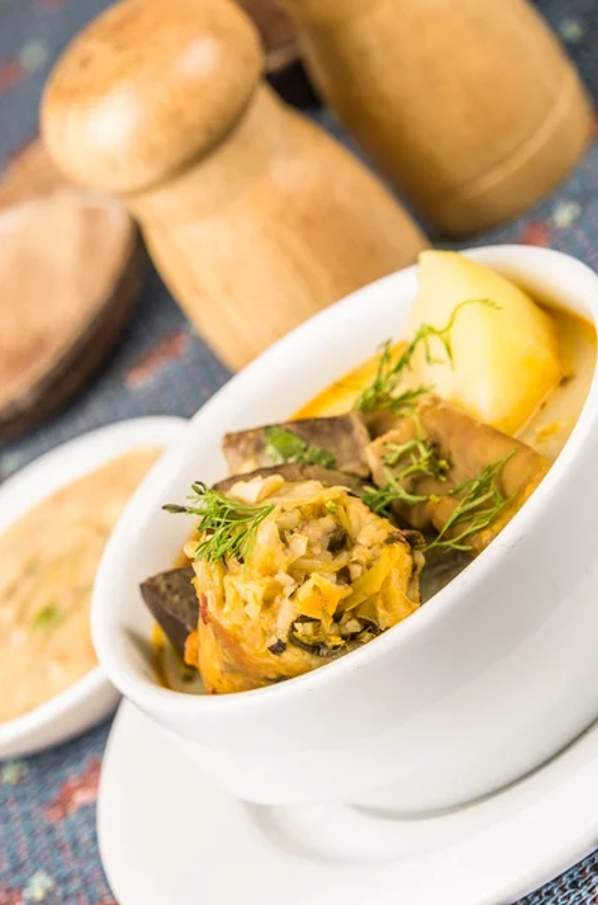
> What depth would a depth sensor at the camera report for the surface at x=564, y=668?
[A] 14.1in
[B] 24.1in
[A]
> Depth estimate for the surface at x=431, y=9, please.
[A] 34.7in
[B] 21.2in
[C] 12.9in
[B]
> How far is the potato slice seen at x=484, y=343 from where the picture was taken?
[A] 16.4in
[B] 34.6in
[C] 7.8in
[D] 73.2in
[A]
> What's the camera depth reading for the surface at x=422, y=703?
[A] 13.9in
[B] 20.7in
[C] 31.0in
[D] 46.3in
[A]
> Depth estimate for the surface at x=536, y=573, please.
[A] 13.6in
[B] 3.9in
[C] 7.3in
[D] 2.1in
[A]
